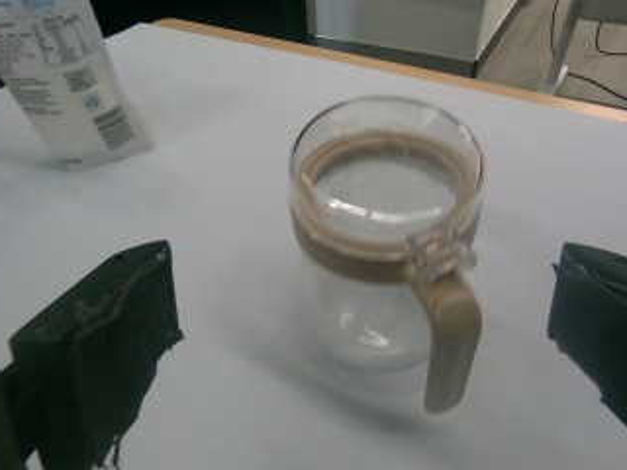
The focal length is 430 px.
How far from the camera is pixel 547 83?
1.569 metres

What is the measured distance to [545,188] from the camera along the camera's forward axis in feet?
0.979

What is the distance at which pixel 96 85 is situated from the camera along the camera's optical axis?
1.053 feet

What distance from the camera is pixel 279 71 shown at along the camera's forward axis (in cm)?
45.2

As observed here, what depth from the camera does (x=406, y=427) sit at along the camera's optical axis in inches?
7.85

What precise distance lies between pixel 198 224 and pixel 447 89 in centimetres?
26.3

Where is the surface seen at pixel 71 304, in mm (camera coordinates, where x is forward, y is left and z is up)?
(68, 38, -11)

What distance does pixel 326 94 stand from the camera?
412 millimetres

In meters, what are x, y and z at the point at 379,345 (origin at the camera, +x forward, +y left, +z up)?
(0.229, -0.036, -0.060)

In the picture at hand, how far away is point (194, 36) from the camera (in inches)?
21.00

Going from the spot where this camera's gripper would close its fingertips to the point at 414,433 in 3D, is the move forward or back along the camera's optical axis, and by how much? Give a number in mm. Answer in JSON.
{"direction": "forward", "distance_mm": 85}

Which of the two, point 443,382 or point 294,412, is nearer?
point 443,382

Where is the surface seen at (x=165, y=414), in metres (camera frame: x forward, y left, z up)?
(0.214, 0.074, -0.090)

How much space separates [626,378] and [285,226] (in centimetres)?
24.0

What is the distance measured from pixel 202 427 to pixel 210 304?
7.2 centimetres

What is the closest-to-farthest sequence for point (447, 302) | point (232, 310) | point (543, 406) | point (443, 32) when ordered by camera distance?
point (447, 302)
point (543, 406)
point (232, 310)
point (443, 32)

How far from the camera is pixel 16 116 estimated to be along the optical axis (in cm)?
43.3

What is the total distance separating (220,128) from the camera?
1.270 ft

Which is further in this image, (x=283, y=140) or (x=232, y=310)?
(x=283, y=140)

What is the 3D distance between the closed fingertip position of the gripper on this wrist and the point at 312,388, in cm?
12.8

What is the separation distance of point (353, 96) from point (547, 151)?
0.583ft

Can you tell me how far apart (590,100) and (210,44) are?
5.067 ft

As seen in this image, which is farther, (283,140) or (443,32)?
(443,32)

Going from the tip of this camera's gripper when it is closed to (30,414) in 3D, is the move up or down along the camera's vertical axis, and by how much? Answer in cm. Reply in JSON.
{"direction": "down", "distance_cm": 1.9}

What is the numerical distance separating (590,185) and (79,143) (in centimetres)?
39.0

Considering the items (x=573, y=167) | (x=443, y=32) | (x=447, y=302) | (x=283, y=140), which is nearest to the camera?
(x=447, y=302)

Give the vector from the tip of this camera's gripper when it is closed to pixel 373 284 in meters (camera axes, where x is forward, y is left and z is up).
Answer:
(0.052, -0.011, -0.013)
